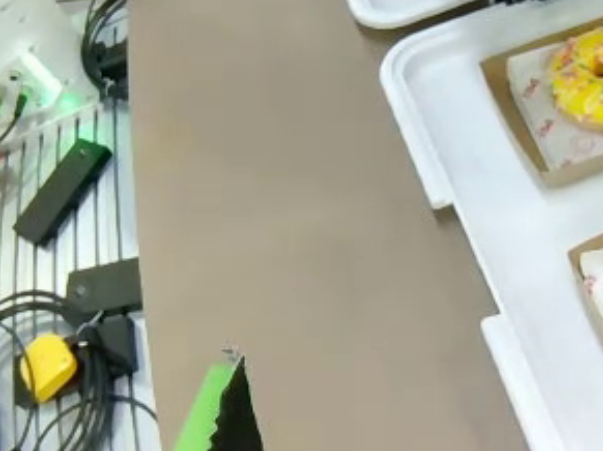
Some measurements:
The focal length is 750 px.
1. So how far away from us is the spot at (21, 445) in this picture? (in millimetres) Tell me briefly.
The camera is 737mm from the spot at (21, 445).
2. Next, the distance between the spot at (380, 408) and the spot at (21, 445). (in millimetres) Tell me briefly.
~443mm
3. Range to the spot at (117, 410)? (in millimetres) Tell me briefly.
Close to 735mm.
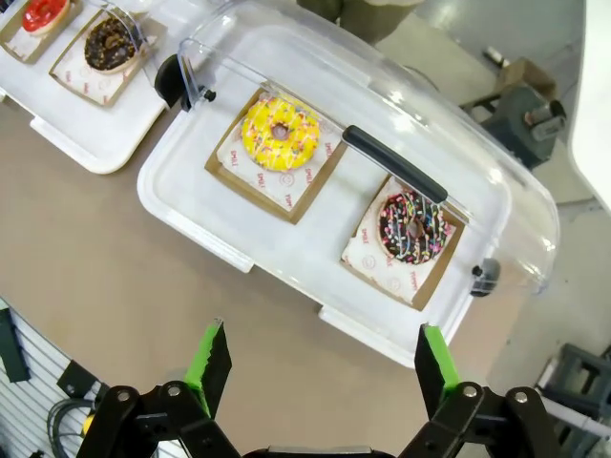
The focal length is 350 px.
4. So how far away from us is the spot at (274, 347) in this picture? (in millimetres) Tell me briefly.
The camera is 430mm from the spot at (274, 347).
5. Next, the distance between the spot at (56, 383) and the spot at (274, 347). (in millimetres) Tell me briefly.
~466mm
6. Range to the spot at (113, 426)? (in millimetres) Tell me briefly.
Close to 79mm.
